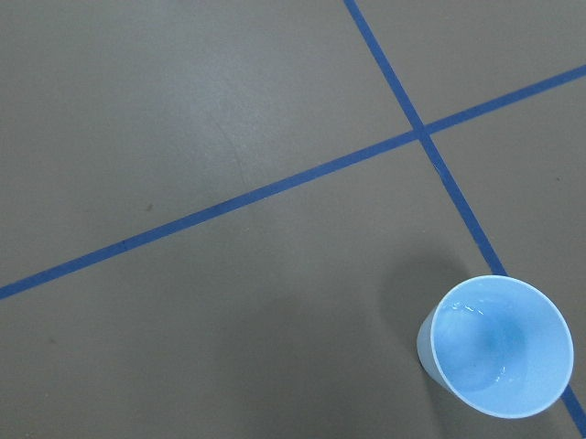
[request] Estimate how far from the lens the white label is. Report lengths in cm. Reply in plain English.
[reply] This image doesn't seem to have a white label in it.
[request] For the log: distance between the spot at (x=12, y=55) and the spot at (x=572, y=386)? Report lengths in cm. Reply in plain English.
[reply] I get 56.0cm.
